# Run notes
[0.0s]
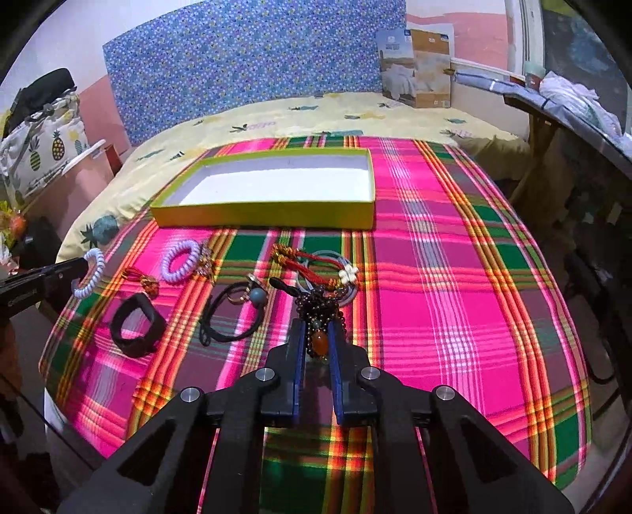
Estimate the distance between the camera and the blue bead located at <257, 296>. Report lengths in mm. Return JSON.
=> {"estimate_mm": 182}
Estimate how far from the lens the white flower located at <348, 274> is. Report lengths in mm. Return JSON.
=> {"estimate_mm": 187}
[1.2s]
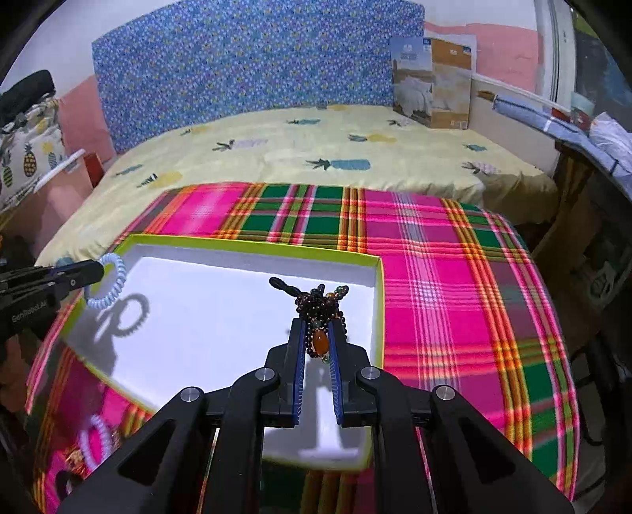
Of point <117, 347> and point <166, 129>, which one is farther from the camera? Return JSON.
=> {"estimate": "point <166, 129>"}
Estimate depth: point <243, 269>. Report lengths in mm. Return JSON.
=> {"estimate_mm": 222}
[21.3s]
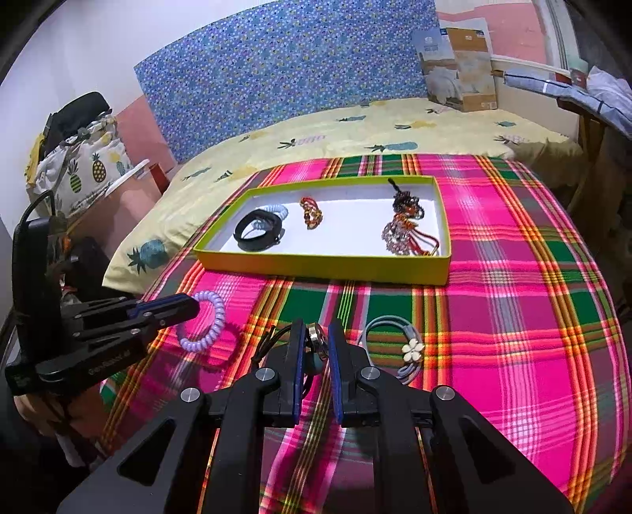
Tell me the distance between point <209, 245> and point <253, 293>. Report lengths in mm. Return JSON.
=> {"estimate_mm": 110}
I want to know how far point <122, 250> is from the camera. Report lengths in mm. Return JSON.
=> {"estimate_mm": 626}
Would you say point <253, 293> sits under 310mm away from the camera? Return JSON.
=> {"estimate": true}
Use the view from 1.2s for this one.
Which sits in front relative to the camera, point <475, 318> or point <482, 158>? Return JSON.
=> {"estimate": "point <475, 318>"}
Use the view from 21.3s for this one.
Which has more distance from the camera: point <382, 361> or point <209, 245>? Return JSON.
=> {"estimate": "point <209, 245>"}
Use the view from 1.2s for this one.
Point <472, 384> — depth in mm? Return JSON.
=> {"estimate_mm": 135}
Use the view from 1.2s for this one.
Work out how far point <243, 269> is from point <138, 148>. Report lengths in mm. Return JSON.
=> {"estimate_mm": 1305}
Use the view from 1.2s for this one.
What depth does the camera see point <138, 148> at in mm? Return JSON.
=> {"estimate_mm": 938}
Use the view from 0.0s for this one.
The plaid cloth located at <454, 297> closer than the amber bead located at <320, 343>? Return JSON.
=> {"estimate": false}
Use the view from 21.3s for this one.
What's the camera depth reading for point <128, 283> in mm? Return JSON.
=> {"estimate_mm": 631}
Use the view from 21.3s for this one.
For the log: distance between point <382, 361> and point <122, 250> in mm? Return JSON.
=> {"estimate_mm": 844}
